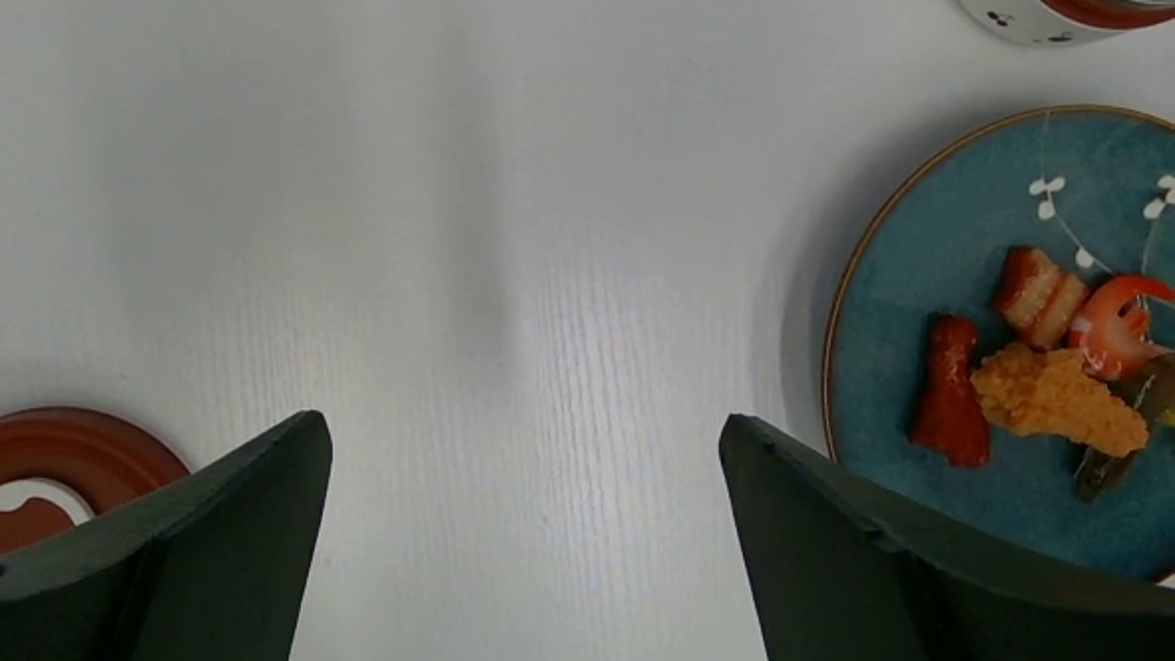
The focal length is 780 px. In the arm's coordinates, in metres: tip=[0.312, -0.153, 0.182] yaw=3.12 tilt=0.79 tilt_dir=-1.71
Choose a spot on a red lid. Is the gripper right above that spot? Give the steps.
Red lid: pixel (88, 450)
Going straight down, the gripper lands at: (484, 351)
Offset right in the image ≈ -0.149 m
Offset up in the image ≈ -0.037 m
Image right, in the arm's axes = (cos(yaw), sin(yaw)) = (cos(3.12), sin(3.12)) = (-1.000, 0.022)
Image up, in the arm's axes = (-sin(yaw), cos(yaw)) = (-0.022, -1.000)
Move = offset right × image right + offset up × image up = -0.149 × (-1.000, 0.022) + (-0.037) × (-0.022, -1.000) = (0.150, 0.034) m
Goal = tip + move = (0.312, -0.153) + (0.150, 0.034) = (0.462, -0.119) m
Distance to move = √(0.150² + 0.034²) = 0.154 m
Lined up (within 0.02 m)? 0.154 ≥ 0.02, so no
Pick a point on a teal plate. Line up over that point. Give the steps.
Teal plate: pixel (1076, 182)
Going straight down, the gripper lands at: (484, 351)
Offset right in the image ≈ 0.246 m
Offset up in the image ≈ 0.073 m
Image right, in the arm's axes = (cos(yaw), sin(yaw)) = (cos(3.12), sin(3.12)) = (-1.000, 0.022)
Image up, in the arm's axes = (-sin(yaw), cos(yaw)) = (-0.022, -1.000)
Move = offset right × image right + offset up × image up = 0.246 × (-1.000, 0.022) + 0.073 × (-0.022, -1.000) = (-0.248, -0.068) m
Goal = tip + move = (0.312, -0.153) + (-0.248, -0.068) = (0.064, -0.221) m
Distance to move = √((-0.248)² + (-0.068)²) = 0.257 m
Lined up to begin with (within 0.02 m)? 0.257 ≥ 0.02, so no
